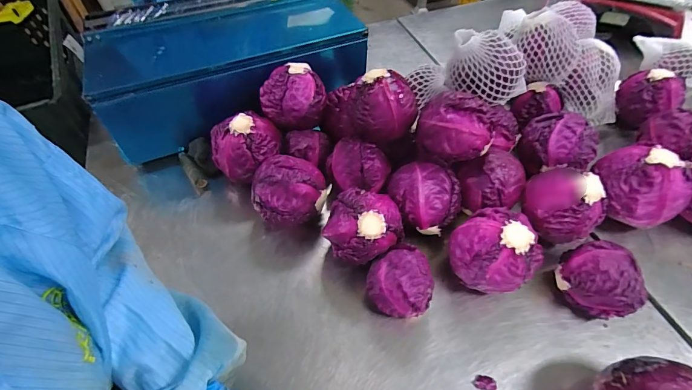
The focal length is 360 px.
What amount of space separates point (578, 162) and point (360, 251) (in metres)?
0.392

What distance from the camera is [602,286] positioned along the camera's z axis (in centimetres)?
46.6

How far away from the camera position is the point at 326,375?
18.65 inches

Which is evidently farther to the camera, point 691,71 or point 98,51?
point 691,71

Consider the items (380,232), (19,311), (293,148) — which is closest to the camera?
(19,311)

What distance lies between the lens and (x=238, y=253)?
1.930ft

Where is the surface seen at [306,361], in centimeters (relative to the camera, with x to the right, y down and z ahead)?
(-5.3, 22.5, 48.4)

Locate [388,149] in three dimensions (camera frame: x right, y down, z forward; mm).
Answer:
(74, -80, 627)

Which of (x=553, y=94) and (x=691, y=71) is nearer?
(x=553, y=94)

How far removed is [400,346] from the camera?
49.7cm

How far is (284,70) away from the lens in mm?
619

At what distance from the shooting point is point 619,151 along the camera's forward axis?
0.582m

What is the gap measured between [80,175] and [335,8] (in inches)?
25.41

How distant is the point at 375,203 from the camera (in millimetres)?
514

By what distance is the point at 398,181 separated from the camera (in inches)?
22.36

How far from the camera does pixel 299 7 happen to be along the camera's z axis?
0.776 metres

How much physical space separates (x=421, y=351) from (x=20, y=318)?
17.12 inches

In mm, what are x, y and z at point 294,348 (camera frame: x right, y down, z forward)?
(-71, 212, 493)

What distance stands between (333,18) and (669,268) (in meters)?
0.735

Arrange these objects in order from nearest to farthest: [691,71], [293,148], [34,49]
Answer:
[293,148] → [691,71] → [34,49]

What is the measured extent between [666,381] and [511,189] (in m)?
0.285

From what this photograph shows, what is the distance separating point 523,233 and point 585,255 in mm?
102

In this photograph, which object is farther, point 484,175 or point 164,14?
point 164,14
